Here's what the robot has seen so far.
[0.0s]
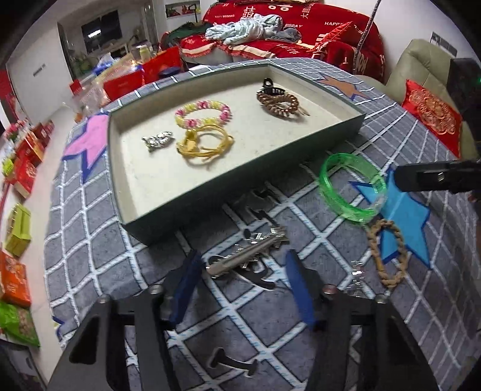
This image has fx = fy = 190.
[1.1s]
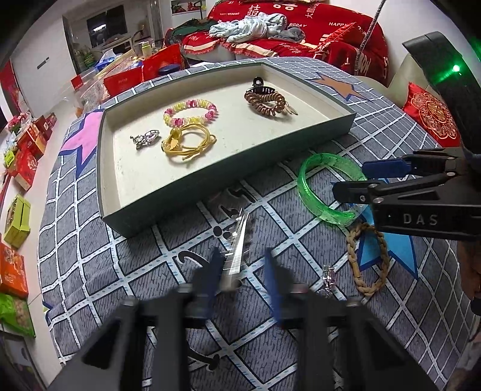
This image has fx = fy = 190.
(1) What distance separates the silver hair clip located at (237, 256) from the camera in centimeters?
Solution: It's roughly 12.5 centimetres from the lens.
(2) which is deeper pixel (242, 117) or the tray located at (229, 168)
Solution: Pixel (242, 117) is more distant.
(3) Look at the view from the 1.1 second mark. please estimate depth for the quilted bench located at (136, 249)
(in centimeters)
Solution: It's about 12.8 centimetres away.
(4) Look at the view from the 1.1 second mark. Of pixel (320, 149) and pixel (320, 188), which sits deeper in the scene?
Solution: Pixel (320, 149) lies farther out.
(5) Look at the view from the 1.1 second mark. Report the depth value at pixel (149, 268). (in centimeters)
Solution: Looks like 12.2 centimetres.
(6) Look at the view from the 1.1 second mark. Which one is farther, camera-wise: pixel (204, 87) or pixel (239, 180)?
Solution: Pixel (204, 87) is the farther one.
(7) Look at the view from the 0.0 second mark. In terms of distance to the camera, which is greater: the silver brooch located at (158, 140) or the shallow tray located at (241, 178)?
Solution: Farther: the silver brooch
